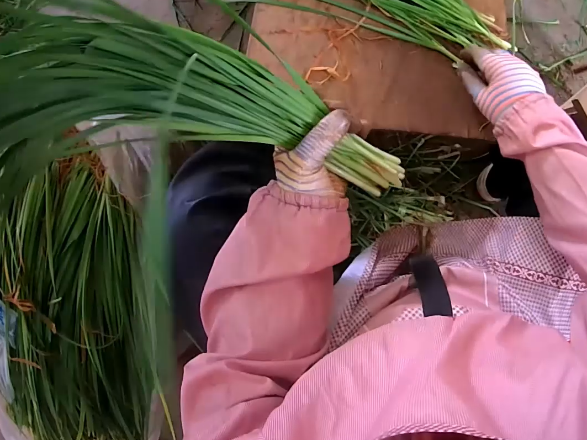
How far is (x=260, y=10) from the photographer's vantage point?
389mm

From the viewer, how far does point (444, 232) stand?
531mm

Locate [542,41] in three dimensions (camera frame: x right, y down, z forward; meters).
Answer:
(0.644, -0.512, 0.646)

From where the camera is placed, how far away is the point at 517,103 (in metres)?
0.274

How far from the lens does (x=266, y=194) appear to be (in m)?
0.318

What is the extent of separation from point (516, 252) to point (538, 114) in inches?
7.65

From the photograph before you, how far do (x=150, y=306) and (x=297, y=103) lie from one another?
0.995 ft

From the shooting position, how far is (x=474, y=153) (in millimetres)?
711

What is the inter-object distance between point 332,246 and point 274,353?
0.373ft

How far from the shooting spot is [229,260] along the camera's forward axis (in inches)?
12.59

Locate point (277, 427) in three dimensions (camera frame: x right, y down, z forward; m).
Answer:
(-0.017, 0.128, 0.184)

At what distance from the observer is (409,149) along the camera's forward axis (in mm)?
730

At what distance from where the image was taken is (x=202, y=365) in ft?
0.972

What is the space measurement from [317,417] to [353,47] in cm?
39.6

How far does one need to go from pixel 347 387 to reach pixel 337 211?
6.18 inches

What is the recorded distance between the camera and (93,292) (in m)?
0.380

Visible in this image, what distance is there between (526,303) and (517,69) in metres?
0.279

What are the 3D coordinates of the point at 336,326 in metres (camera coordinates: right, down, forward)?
(0.046, 0.123, 0.377)
